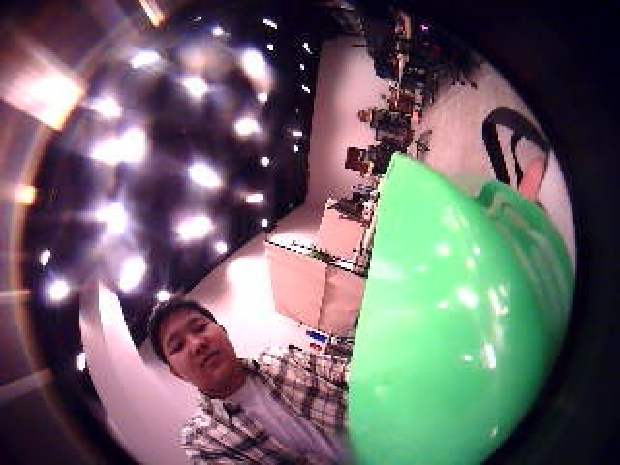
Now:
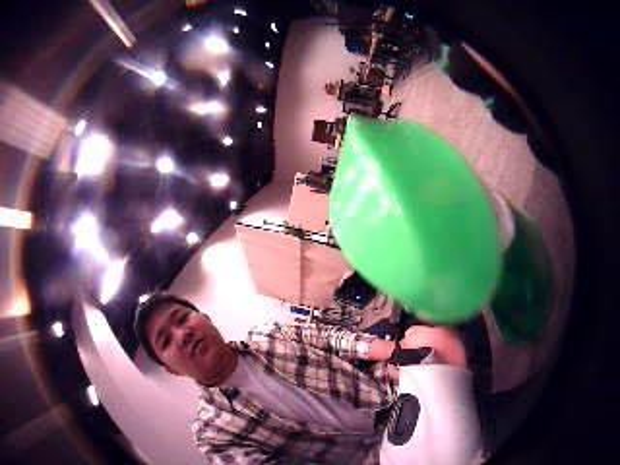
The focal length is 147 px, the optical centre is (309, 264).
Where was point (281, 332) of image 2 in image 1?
[295, 359]
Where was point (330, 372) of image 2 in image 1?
[339, 408]
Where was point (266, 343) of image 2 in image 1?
[277, 368]
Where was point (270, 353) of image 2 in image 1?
[280, 379]
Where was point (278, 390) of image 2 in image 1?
[282, 416]
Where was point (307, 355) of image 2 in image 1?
[317, 387]
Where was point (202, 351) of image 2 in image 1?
[213, 366]
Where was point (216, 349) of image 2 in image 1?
[227, 366]
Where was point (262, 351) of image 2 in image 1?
[272, 375]
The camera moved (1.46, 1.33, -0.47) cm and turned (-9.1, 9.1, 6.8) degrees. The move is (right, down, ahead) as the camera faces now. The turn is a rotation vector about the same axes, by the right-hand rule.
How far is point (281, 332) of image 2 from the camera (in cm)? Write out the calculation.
Match in image 1: (295, 359)
Lens distortion: too large to triangulate
Depth ≈ 49.8 cm
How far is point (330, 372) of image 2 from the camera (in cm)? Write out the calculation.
Match in image 1: (339, 408)
Lens distortion: too large to triangulate
Depth ≈ 37.0 cm
